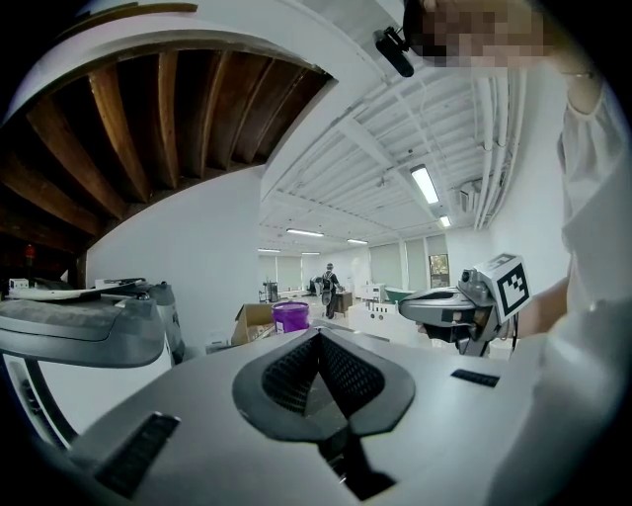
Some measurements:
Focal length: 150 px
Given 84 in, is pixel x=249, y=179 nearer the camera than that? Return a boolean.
true
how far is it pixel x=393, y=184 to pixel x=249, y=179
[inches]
87 in
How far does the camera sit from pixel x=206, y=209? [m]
1.22 m
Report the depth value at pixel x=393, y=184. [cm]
221 cm
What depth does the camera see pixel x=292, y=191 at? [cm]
250 cm
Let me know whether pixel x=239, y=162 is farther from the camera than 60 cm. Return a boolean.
true
